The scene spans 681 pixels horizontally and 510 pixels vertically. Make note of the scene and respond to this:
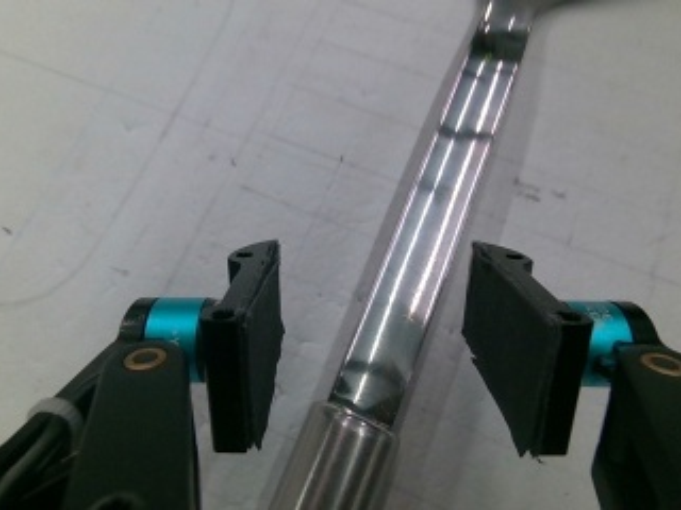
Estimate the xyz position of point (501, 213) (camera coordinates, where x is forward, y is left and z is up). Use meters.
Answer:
(0.136, -0.047, 0.012)

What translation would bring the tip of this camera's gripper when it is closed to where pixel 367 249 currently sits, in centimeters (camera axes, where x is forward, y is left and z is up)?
(2.0, 0.0, 0.8)

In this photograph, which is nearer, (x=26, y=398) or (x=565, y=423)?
(x=565, y=423)

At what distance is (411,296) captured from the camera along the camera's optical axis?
116 mm

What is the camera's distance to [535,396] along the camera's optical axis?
0.226 ft

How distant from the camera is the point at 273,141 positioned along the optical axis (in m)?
0.144

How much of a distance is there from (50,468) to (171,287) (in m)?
0.076

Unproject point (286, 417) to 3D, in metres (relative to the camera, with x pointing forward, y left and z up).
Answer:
(0.118, 0.014, -0.042)

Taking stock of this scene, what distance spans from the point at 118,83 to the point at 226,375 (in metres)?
0.126

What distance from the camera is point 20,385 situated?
0.121 meters

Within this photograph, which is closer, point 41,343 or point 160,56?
point 41,343

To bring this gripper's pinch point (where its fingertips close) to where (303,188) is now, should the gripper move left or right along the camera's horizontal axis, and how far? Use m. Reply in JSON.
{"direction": "left", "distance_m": 0.019}

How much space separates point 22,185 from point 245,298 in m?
0.110

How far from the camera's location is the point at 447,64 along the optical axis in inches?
6.01

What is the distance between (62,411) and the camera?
0.199ft

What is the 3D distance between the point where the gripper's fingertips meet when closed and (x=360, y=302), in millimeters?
16

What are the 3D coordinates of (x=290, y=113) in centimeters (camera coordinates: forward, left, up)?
(14.7, 1.6, 4.5)

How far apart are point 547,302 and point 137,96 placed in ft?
0.462

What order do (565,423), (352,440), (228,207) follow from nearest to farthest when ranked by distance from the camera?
(565,423) < (352,440) < (228,207)

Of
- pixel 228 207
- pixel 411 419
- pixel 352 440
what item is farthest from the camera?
pixel 228 207

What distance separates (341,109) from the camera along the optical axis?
14.8cm

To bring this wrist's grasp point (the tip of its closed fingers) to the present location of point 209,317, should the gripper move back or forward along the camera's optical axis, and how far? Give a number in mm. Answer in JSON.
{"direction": "back", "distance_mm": 43}

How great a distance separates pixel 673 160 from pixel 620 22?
0.054 metres

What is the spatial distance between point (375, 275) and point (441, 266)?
19 millimetres

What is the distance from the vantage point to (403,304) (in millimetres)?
117

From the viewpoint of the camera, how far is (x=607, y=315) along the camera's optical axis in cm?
7.2
